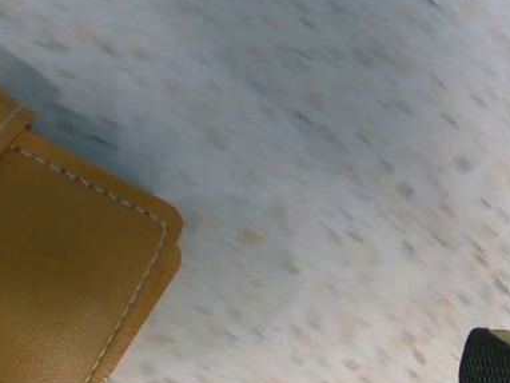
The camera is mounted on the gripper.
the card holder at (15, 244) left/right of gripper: left
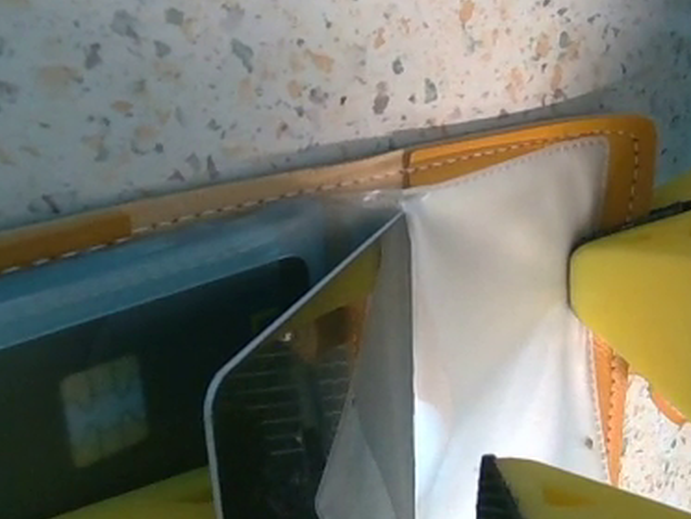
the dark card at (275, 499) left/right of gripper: left
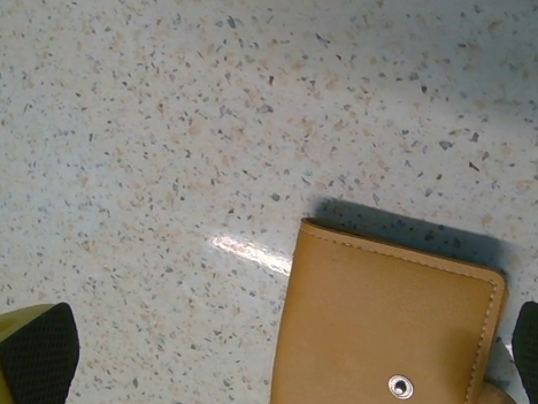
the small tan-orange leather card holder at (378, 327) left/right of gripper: right
